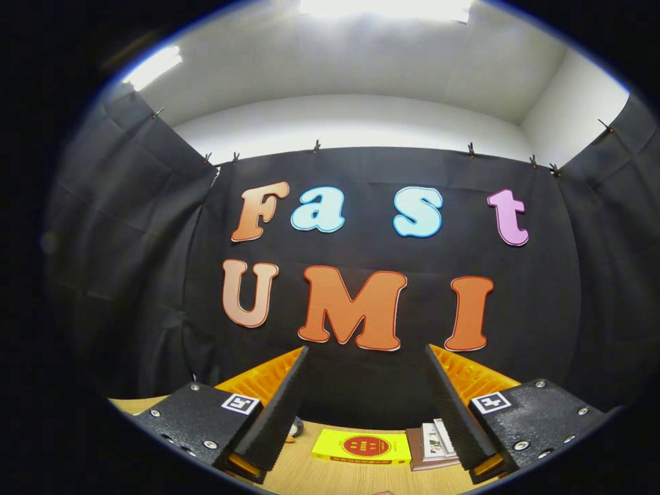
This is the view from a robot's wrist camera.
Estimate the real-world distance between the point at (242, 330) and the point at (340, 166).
42.2 inches.
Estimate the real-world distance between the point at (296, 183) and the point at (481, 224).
37.3 inches.
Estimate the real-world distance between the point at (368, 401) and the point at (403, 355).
10.7 inches.
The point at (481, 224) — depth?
31.1 inches.
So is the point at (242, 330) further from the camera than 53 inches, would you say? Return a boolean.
False
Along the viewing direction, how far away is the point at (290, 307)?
36.6 inches.
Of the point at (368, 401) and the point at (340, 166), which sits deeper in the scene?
The point at (340, 166).
